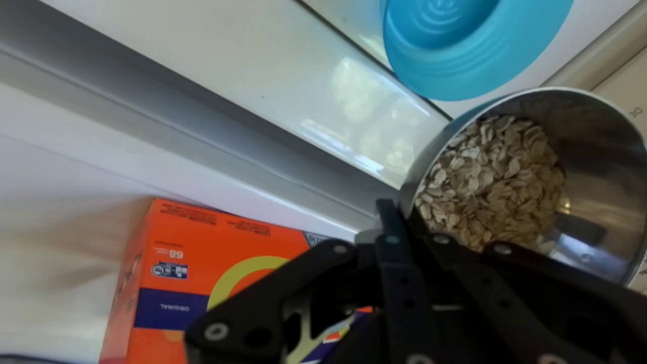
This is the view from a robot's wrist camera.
Prompt: Which of the silver bowl at pixel (x=601, y=156) and the blue bowl at pixel (x=470, y=71) is the camera farther from?
Response: The blue bowl.

Prompt: Determine whether the point at (x=201, y=347) is located at a distance greater than 6 centimeters from the camera.
Response: Yes.

Prompt: For this image, determine the depth of the point at (x=211, y=127). Give it in cm.
Response: Approximately 33.9 centimeters.

Prompt: what is distance of the point at (x=416, y=100) to the camera
Give it in cm.
Response: Approximately 30.9 centimeters.

Prompt: Judging from the image, how far is the blue bowl at pixel (x=470, y=71) from the silver bowl at pixel (x=601, y=156), in cm?
Response: Approximately 12.0 centimeters.

Prompt: Say how far the point at (x=507, y=196) is from the point at (x=201, y=347). Give it in cm.
Response: Approximately 16.7 centimeters.

Prompt: Along the viewing direction, how far away is the point at (x=252, y=208), in cm?
Response: Approximately 35.5 centimeters.

